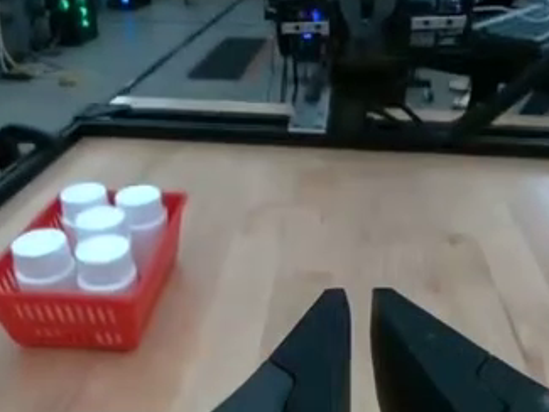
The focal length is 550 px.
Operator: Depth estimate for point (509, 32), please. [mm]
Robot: approximately 913 mm
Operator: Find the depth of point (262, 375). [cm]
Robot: approximately 7.0 cm
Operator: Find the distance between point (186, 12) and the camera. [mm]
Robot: approximately 4918 mm
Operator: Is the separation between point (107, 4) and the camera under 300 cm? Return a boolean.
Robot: false
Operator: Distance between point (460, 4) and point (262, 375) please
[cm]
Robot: approximately 48.6 cm
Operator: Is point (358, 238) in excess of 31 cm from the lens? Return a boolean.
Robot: true
